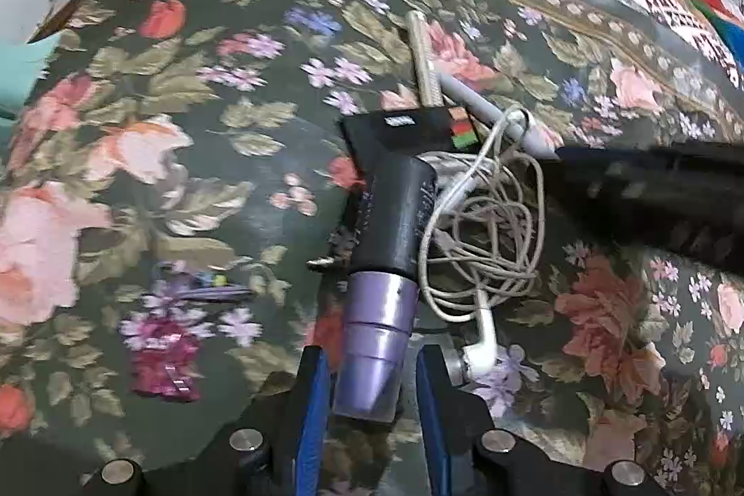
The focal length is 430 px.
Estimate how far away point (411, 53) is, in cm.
20.9
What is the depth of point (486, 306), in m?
0.150
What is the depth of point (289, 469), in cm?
7.3
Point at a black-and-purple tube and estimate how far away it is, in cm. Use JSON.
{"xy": [380, 310], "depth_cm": 10.8}
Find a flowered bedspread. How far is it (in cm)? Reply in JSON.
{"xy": [178, 152], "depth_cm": 13.3}
